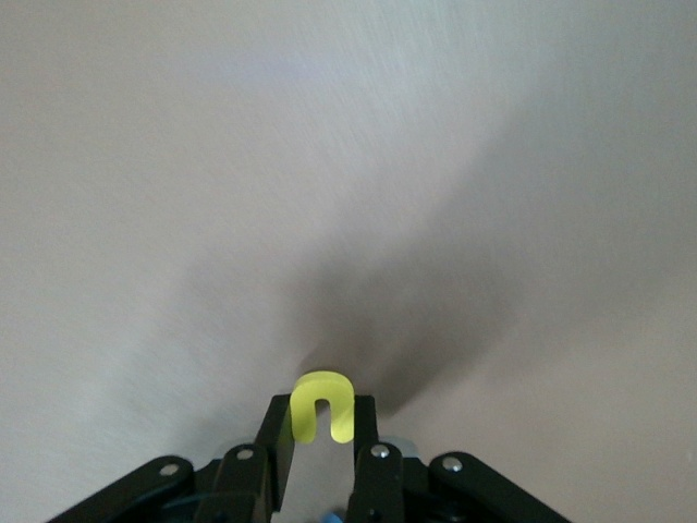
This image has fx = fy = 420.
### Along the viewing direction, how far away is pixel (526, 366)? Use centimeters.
From the look of it, pixel (526, 366) is 16.6 cm from the camera.

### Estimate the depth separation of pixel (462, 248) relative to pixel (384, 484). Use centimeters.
With pixel (384, 484) set to zero depth, pixel (462, 248) sits at 6.2 cm.

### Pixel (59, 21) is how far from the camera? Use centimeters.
Pixel (59, 21) lies at roughly 15.2 cm from the camera.

